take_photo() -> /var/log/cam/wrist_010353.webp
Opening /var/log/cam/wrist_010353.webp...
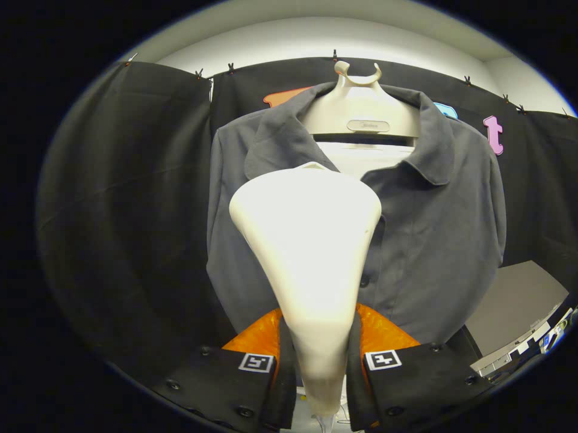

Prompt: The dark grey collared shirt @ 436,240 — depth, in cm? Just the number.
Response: 17.7

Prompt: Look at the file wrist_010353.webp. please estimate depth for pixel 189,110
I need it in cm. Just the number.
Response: 72.5

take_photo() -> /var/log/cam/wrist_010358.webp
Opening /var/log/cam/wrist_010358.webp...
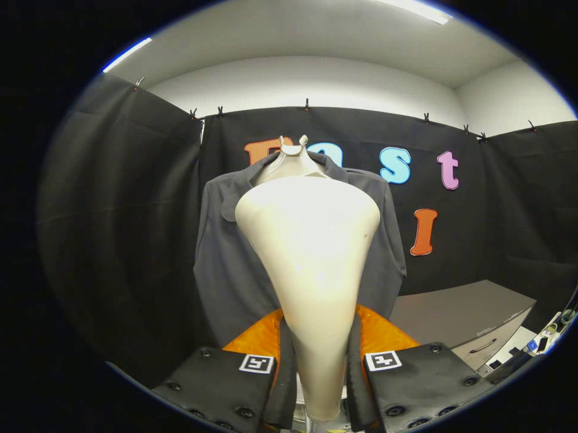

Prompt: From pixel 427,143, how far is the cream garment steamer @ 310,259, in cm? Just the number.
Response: 135.9

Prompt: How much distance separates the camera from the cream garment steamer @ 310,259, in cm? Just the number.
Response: 10.1

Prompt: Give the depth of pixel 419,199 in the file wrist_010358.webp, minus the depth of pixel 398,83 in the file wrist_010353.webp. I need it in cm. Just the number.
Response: 34.6

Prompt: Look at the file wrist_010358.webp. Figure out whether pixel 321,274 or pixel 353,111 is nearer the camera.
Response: pixel 321,274

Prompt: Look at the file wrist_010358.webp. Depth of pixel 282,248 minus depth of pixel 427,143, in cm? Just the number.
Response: -84.4

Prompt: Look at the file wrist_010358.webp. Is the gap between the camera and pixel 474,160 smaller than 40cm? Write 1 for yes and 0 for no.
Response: 0

